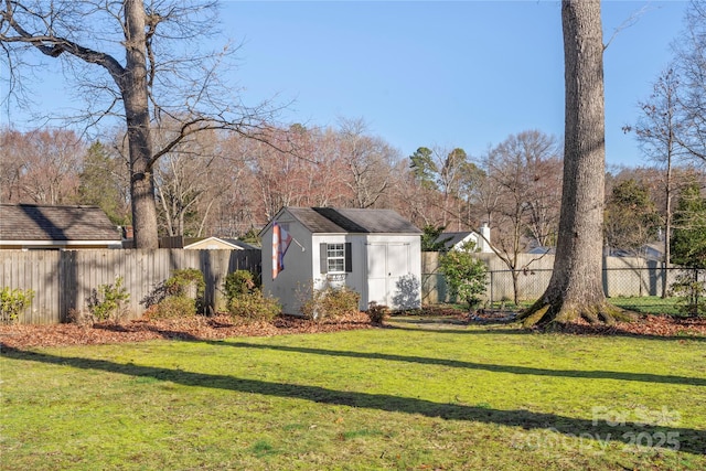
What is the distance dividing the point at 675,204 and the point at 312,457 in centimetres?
3740

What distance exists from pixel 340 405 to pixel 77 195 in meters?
45.6

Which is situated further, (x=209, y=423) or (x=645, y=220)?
(x=645, y=220)

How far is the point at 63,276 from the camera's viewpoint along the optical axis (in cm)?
1611

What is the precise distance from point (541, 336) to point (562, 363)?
316cm

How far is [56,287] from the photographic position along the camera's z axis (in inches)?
631

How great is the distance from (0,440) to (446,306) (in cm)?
1689

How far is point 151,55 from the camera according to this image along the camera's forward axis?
19406 millimetres

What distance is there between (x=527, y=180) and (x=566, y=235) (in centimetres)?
2879

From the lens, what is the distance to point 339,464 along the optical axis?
4.81m

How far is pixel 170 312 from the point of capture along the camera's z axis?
1650 centimetres

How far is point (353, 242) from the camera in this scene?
18.1m

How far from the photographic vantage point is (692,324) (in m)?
13.9

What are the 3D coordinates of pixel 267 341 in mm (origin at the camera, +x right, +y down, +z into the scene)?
(-1746, 2163, 12594)

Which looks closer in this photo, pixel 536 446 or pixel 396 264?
pixel 536 446

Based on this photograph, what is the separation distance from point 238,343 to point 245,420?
247 inches

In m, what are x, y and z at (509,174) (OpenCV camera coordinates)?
(8.96, -3.48, 35.41)

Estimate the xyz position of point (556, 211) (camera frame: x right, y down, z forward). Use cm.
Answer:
(1615, -193, 4894)

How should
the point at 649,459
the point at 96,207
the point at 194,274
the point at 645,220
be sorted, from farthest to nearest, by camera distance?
the point at 645,220 → the point at 96,207 → the point at 194,274 → the point at 649,459

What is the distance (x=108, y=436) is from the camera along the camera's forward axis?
223 inches

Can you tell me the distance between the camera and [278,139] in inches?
688

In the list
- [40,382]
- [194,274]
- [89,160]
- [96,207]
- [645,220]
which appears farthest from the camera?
[89,160]

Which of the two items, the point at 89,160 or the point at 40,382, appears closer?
the point at 40,382
